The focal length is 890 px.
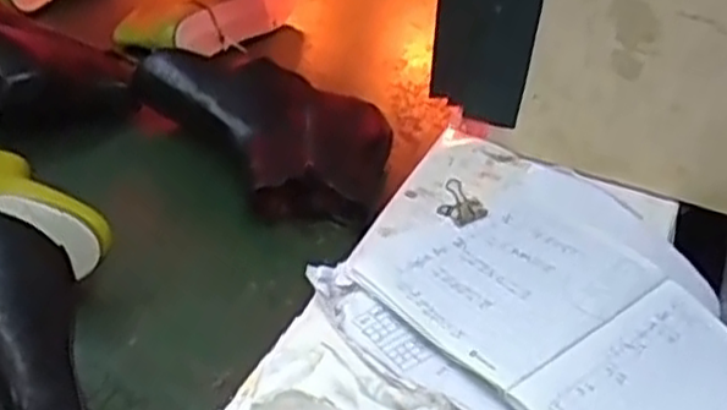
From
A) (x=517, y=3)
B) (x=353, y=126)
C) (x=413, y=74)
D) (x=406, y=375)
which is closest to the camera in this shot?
(x=406, y=375)

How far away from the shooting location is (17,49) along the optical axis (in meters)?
0.864

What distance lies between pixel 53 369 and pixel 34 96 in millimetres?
393

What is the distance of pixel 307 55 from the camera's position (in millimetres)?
1120

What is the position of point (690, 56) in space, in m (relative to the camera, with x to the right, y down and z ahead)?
(0.294, -0.133, 0.792)

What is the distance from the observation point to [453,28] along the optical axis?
789 mm

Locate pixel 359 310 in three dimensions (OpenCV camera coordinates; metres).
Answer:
(-0.003, 0.076, 0.646)

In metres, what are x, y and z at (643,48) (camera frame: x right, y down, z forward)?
(0.235, -0.131, 0.742)

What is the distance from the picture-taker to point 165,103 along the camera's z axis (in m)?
0.890

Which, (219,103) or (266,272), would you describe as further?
(219,103)

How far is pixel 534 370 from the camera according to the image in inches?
23.23

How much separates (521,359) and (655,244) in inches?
8.34

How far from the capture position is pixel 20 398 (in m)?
0.529

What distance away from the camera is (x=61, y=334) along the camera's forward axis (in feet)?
1.837

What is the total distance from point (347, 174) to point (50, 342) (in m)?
0.365

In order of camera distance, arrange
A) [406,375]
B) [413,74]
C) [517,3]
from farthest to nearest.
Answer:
1. [413,74]
2. [517,3]
3. [406,375]

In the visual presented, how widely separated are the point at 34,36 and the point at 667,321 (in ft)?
2.120

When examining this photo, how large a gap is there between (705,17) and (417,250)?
294 millimetres

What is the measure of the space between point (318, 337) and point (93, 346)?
0.176m

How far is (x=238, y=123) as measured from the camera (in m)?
0.846

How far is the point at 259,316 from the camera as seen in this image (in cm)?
68.5
